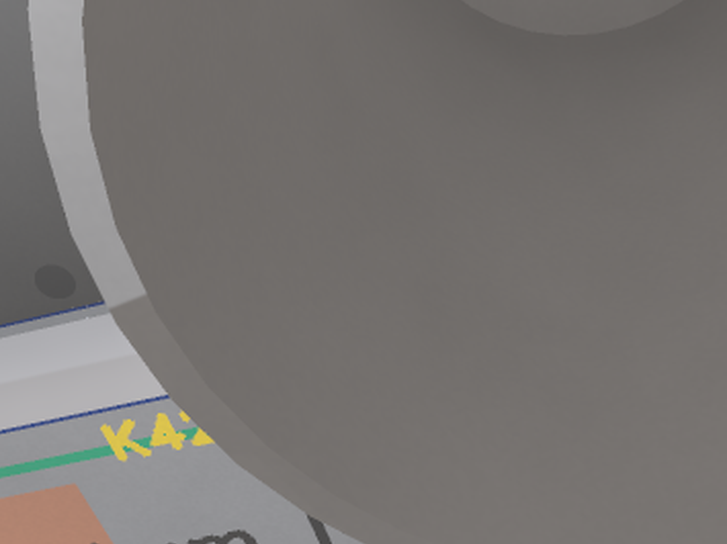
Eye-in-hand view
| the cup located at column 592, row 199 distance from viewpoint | 13 centimetres |
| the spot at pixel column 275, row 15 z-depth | 10 centimetres |
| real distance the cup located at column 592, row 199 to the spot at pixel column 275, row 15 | 4 centimetres |
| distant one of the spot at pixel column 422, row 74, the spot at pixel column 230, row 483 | The spot at pixel column 230, row 483 |
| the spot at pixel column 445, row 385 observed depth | 10 centimetres |
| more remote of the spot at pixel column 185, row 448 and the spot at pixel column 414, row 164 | The spot at pixel column 185, row 448 |
